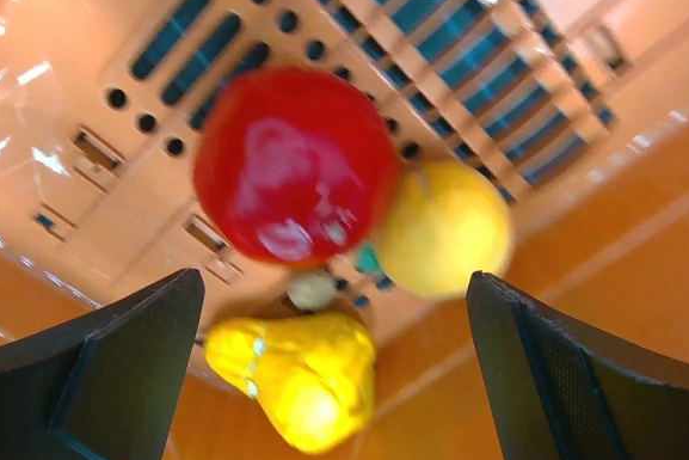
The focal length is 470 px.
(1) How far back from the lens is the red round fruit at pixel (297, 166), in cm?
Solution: 14.6 cm.
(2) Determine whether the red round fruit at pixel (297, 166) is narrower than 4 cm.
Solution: No.
